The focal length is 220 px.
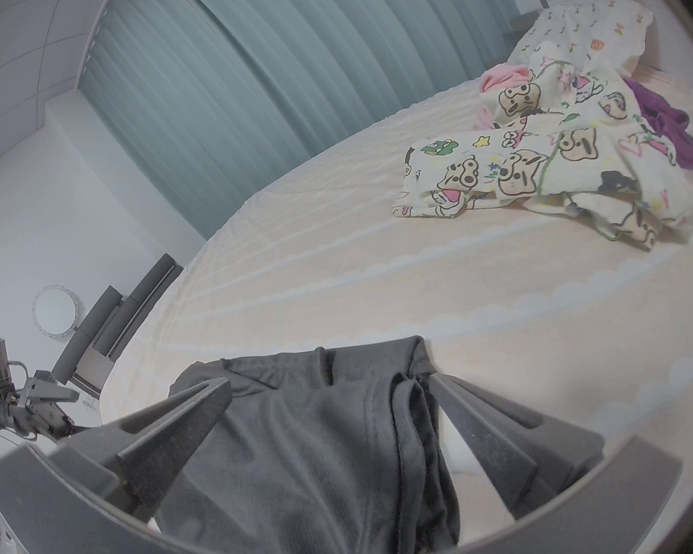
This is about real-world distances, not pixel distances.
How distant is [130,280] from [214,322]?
7.923ft

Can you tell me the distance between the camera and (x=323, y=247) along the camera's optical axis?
30.8 centimetres

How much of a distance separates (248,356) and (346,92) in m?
1.488

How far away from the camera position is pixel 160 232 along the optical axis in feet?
5.902

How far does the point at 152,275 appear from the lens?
5.620 ft

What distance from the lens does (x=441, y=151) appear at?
0.789 ft

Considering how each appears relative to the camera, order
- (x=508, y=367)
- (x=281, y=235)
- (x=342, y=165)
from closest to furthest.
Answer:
(x=508, y=367)
(x=281, y=235)
(x=342, y=165)

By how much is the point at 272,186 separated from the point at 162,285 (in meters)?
1.715

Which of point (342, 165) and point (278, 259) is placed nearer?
point (278, 259)

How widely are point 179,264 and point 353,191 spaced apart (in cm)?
240.0

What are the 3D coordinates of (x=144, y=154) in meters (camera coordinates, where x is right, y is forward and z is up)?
(-2.026, 1.463, 1.251)

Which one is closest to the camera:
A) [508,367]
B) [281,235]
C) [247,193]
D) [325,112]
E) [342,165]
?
[508,367]

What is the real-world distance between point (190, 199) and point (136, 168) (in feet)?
2.571

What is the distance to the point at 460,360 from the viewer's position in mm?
124

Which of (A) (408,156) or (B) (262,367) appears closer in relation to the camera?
(B) (262,367)

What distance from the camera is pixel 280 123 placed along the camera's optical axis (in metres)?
1.257

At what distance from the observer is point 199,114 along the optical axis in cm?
121.0

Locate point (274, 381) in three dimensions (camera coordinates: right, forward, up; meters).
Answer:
(-0.061, 0.172, -0.091)

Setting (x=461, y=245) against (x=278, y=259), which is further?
(x=278, y=259)

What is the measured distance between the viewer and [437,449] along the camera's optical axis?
0.093m

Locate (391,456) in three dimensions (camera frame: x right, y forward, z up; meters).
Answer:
(0.025, 0.093, -0.091)

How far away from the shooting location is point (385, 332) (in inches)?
6.54

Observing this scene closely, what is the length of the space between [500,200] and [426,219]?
0.080 m
